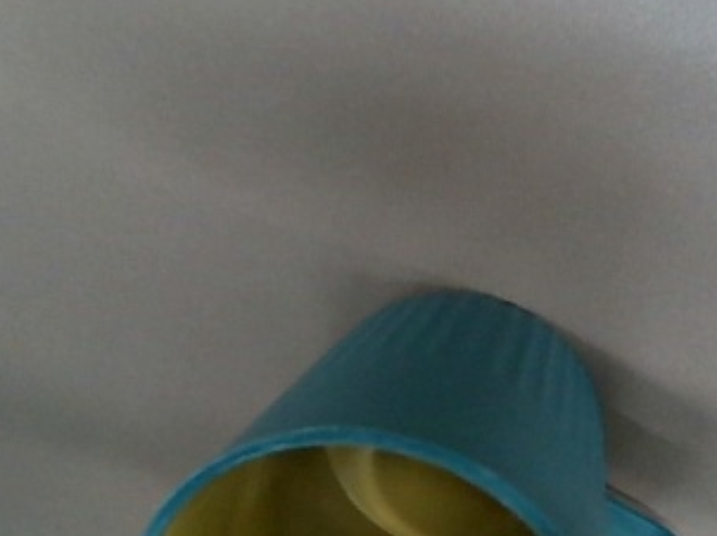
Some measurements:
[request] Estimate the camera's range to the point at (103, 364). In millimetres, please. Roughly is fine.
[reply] around 257 mm
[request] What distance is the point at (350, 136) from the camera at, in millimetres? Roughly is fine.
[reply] around 224 mm
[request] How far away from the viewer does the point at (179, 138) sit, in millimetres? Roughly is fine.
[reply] around 236 mm
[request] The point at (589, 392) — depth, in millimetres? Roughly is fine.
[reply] around 212 mm
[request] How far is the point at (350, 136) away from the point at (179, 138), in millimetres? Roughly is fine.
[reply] around 43 mm
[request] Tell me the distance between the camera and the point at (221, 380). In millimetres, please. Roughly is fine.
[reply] around 249 mm
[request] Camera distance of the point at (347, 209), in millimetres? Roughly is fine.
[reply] around 228 mm
